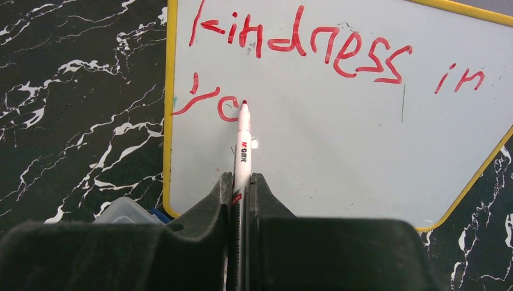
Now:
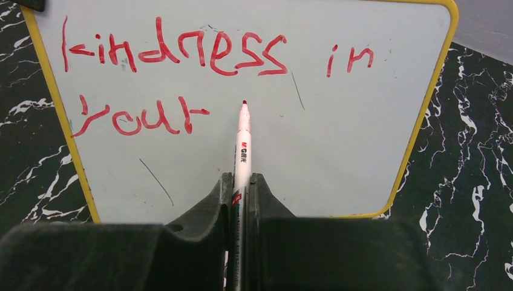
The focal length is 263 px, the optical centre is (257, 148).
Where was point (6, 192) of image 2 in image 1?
[56, 156]
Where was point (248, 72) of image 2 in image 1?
[366, 77]
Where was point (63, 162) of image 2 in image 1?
[116, 132]
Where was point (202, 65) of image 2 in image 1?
[326, 62]
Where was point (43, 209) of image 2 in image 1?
[95, 179]
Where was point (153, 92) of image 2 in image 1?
[269, 81]
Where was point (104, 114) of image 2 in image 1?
[212, 96]
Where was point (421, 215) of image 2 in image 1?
[460, 235]
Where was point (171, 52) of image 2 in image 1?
[301, 44]
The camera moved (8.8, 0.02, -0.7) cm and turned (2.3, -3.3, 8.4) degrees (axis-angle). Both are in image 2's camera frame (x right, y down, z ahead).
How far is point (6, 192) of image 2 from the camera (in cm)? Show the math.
Same point in image 1: (56, 156)
Lens distortion: small
Corrected for the turn = (56, 156) rotated by (-2.3, 3.3, -8.4) degrees = (82, 193)
Disparity in x = 82 - 6 = 76 px
Pixels from centre = 82 - 257 = -175 px
Depth = (focal length * move right - pixels from centre * move ahead) / disparity = (263 * 8.8 - (-175) * (-0.7)) / 76 = (2314.4 - 122.5) / 76 = 2191.9 / 76 = 28.8 cm
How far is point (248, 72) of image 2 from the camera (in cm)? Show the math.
Same point in image 1: (366, 77)
Lens distortion: small
Corrected for the turn = (366, 77) rotated by (-2.3, 3.3, -8.4) degrees = (372, 70)
Disparity in x = 372 - 248 = 124 px
Pixels from centre = 372 - 257 = 115 px
Depth = (focal length * move right - pixels from centre * move ahead) / disparity = (263 * 8.8 - 115 * (-0.7)) / 124 = (2314.4 - (-80.5)) / 124 = 2394.9 / 124 = 19.3 cm
